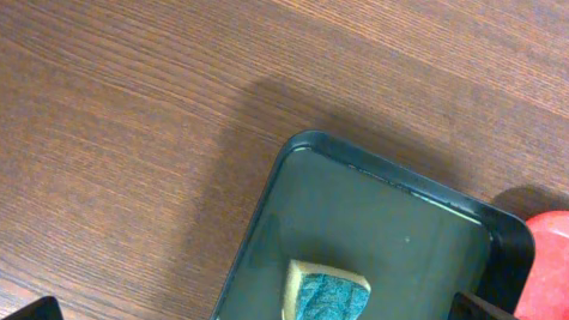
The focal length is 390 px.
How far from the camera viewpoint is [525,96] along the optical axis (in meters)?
0.328

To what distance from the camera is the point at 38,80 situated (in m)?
0.278

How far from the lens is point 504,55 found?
1.078 ft

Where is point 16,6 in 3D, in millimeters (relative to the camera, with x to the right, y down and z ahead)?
(-201, -115, 281)

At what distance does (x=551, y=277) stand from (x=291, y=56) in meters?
0.268

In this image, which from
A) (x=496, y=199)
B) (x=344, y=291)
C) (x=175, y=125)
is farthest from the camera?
(x=496, y=199)

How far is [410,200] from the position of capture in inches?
11.88

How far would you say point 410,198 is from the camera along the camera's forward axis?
0.302 meters

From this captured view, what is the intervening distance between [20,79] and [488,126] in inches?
14.21

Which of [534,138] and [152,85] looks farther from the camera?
[534,138]

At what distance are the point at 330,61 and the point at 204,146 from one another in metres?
0.118

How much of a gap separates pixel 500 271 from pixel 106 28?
0.342m

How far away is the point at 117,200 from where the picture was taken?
27.8 centimetres

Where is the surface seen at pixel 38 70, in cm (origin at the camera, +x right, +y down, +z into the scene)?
(-18.2, -6.7, 27.9)

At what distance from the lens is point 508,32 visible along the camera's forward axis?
0.331m

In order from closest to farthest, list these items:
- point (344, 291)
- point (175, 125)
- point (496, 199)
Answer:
point (344, 291) → point (175, 125) → point (496, 199)

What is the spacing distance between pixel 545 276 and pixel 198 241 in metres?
0.273

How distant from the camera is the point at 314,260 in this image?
28.9cm

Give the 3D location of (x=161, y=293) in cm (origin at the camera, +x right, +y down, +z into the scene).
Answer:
(-9.1, 9.8, 27.6)

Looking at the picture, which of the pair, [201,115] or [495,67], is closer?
[201,115]

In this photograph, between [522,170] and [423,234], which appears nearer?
[423,234]

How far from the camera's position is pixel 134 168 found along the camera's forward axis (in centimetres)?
28.1

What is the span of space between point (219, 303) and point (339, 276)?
0.086 meters
